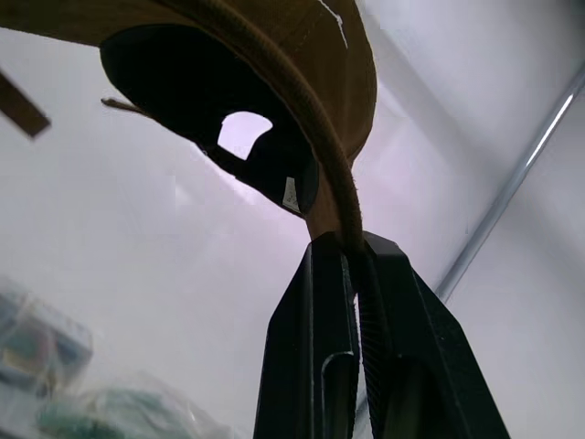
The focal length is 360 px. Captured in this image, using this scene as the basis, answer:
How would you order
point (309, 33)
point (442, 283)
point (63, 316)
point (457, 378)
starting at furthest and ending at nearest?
point (442, 283) → point (63, 316) → point (309, 33) → point (457, 378)

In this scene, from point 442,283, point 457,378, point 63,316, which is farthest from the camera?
point 442,283

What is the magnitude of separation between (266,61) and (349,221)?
3.9 centimetres

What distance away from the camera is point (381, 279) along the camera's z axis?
0.240 ft

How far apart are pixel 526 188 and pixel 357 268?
0.99 m

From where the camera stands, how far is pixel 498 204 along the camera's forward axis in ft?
2.88

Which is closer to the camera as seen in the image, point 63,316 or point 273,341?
point 273,341

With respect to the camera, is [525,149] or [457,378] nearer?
[457,378]

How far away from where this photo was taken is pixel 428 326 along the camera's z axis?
6.5cm

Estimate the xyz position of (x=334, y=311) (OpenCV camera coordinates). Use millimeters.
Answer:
(9, 17, 68)

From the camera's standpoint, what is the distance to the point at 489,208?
0.88 meters

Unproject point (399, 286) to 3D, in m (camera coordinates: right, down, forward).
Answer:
(0.022, 0.013, 0.072)

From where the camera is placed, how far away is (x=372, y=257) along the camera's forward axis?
0.08 m

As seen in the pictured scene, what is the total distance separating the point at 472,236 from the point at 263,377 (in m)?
0.92

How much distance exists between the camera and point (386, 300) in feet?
0.23

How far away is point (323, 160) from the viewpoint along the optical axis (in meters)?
0.08

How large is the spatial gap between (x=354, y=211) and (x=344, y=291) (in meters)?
0.02

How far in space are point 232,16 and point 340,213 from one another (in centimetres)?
4.6

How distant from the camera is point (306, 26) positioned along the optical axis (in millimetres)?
101

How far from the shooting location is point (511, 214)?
2.875ft

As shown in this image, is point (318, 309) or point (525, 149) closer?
point (318, 309)

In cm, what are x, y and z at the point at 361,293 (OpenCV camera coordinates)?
(1.6, 1.6, 7.8)
